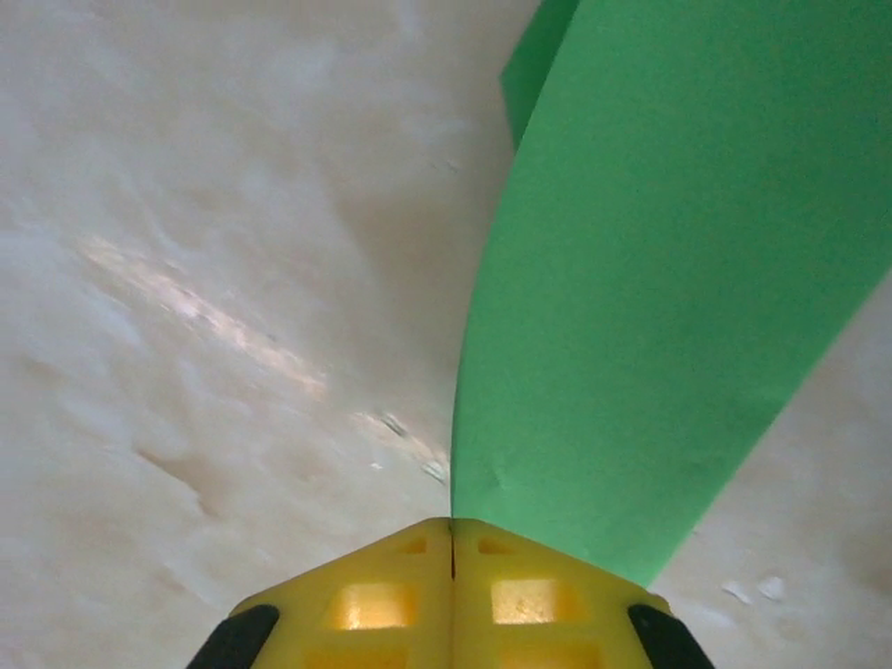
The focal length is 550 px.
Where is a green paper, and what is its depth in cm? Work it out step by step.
Position in the image: (691, 233)
Endpoints: (502, 205), (847, 320)
Span in the image = sqrt((847 - 502)^2 + (320 - 205)^2) = 364 px
Actual span ≈ 8.7 cm
Depth = focal length * actual span / span in the image = 550 * 8.7 / 364 = 13.1 cm
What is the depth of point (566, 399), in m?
0.134
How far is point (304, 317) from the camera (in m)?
0.126
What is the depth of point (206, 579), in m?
0.145
